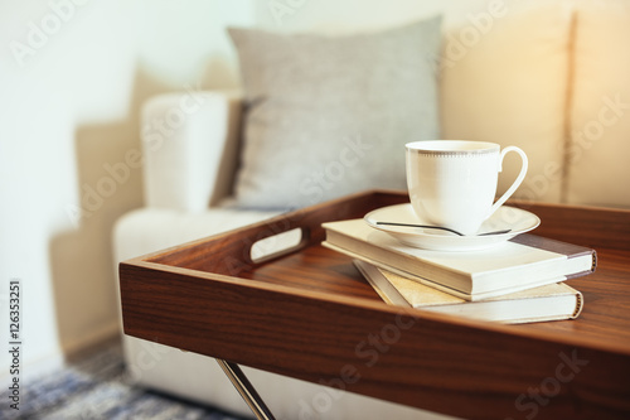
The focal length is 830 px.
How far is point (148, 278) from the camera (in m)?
0.759
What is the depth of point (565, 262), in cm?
74.5
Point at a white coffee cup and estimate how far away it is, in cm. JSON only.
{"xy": [458, 180], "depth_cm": 76.8}
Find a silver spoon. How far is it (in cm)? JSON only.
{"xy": [441, 228], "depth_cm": 79.7}
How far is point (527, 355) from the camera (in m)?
0.611
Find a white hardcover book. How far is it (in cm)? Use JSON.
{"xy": [466, 265], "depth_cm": 72.6}
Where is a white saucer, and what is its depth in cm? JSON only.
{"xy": [450, 239], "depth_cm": 76.4}
